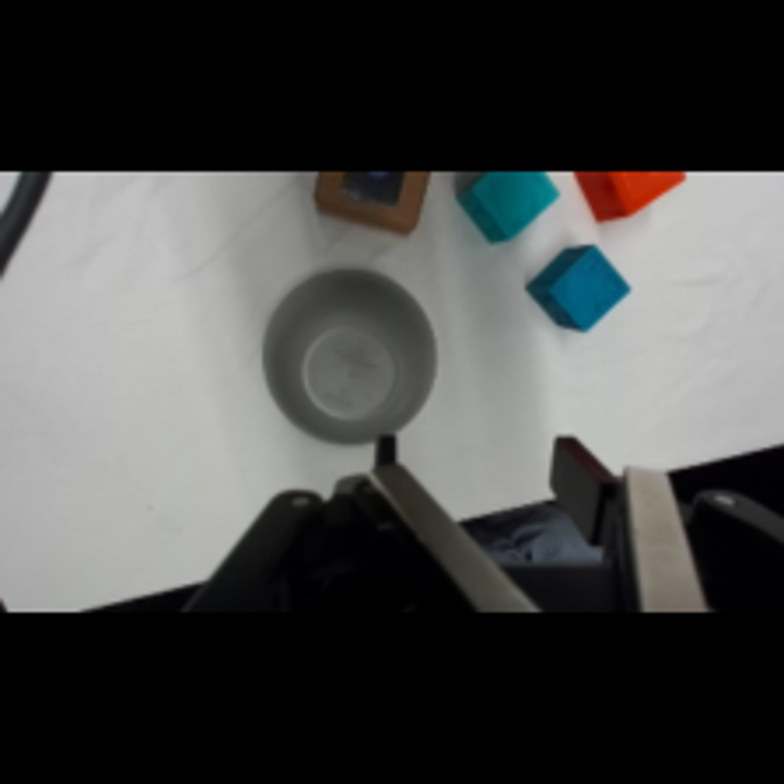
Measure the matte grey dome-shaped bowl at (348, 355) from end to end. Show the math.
Actual span ≈ 16.8 cm
Opposite edges: (351, 271), (351, 442)
Apparent span = 442 - 271 = 171 px
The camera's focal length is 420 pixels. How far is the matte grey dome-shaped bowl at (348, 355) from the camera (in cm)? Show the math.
Distance from the camera = focal length · actual span / apparent span = 420 · 16.8 / 171 = 41.3 cm
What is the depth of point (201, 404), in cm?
42.9
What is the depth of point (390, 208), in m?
0.362
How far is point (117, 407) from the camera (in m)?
0.422
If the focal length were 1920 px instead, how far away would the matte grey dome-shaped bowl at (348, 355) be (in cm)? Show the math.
Distance from the camera = focal length · actual span / apparent span = 1920 · 16.8 / 171 = 188.6 cm
